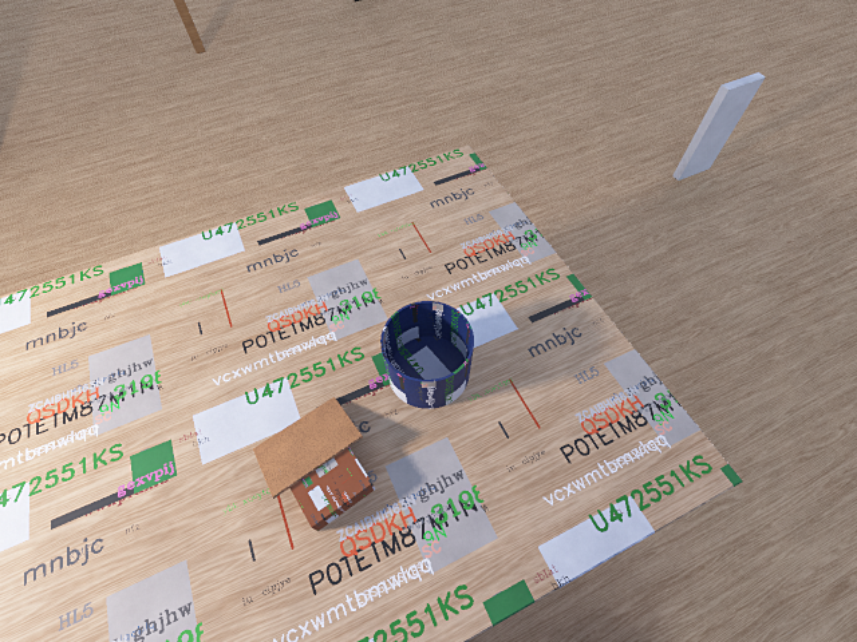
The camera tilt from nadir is 32 degrees.
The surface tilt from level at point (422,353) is 0 degrees.
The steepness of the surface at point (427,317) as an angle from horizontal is 89 degrees.
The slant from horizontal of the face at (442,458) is 0 degrees.
